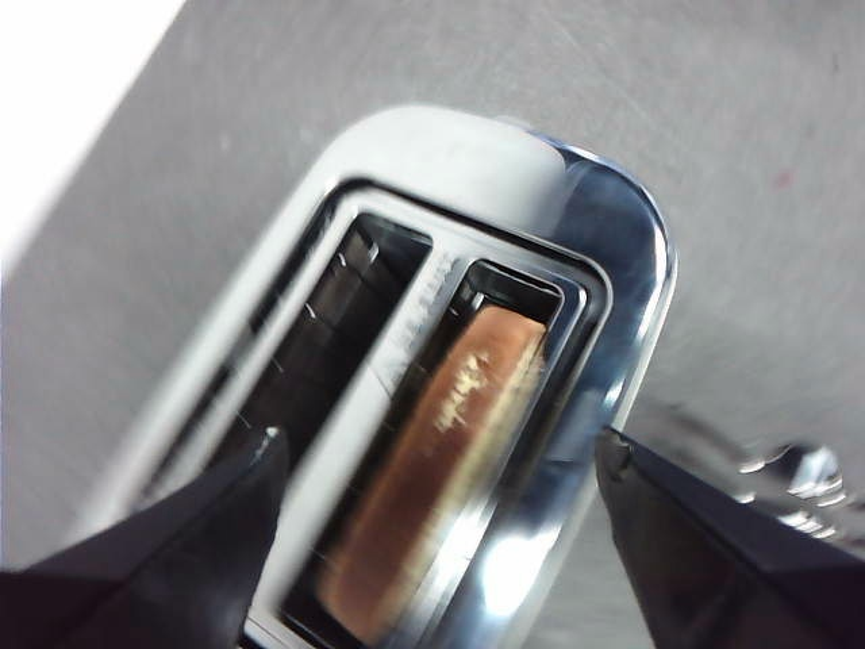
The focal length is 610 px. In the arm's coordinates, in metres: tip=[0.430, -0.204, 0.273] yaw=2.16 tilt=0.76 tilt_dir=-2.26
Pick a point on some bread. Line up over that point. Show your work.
Bread: pixel (469, 406)
Where the gripper would land: (470, 465)
Offset right in the picture ≈ 0.001 m
Offset up in the picture ≈ 0.015 m
Picture right, in the arm's axes = (cos(yaw), sin(yaw)) = (cos(2.16), sin(2.16)) = (-0.556, 0.831)
Picture up, in the arm's axes = (-sin(yaw), cos(yaw)) = (-0.831, -0.556)
Move = offset right × picture right + offset up × picture up = 0.001 × (-0.556, 0.831) + 0.015 × (-0.831, -0.556) = (-0.013, -0.008) m
New position = tip + move = (0.430, -0.204) + (-0.013, -0.008) = (0.417, -0.212) m
Distance to move = √((-0.013)² + (-0.008)²) = 0.015 m
Lined up before the move (within 0.02 m)? 0.015 < 0.02, so yes
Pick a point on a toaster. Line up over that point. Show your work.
Toaster: pixel (434, 215)
Where the gripper would land: (470, 465)
Offset right in the picture ≈ -0.022 m
Offset up in the picture ≈ 0.102 m
Picture right, in the arm's axes = (cos(yaw), sin(yaw)) = (cos(2.16), sin(2.16)) = (-0.556, 0.831)
Picture up, in the arm's axes = (-sin(yaw), cos(yaw)) = (-0.831, -0.556)
Move = offset right × picture right + offset up × picture up = -0.022 × (-0.556, 0.831) + 0.102 × (-0.831, -0.556) = (-0.073, -0.075) m
New position = tip + move = (0.430, -0.204) + (-0.073, -0.075) = (0.357, -0.279) m
Distance to move = √((-0.073)² + (-0.075)²) = 0.105 m
Lined up before the move (within 0.02 m)? 0.105 ≥ 0.02, so no
